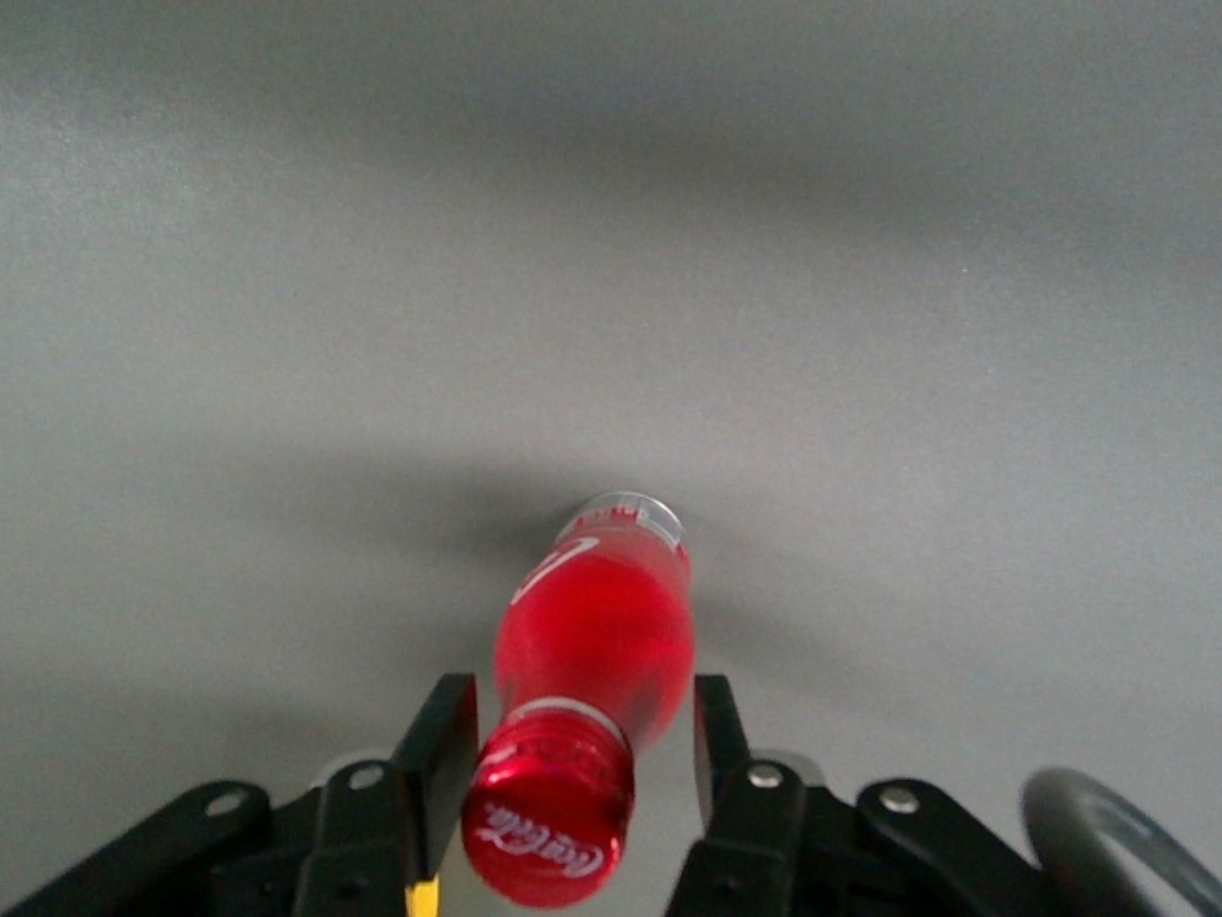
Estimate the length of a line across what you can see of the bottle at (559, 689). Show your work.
Real size ≈ 3.8 cm
Edge pixels: (495, 664), (662, 731)
Apparent size = √((662 − 495)² + (731 − 664)²) = 180 px
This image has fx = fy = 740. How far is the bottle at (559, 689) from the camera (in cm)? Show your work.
Distance from the camera = focal length × real size ÷ apparent size = 740 × 3.8 ÷ 180 = 15.6 cm
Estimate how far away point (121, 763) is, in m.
0.306
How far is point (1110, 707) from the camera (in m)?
0.282
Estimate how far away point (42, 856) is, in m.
0.312
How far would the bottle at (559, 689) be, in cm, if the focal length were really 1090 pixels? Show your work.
Distance from the camera = focal length × real size ÷ apparent size = 1090 × 3.8 ÷ 180 = 23.0 cm
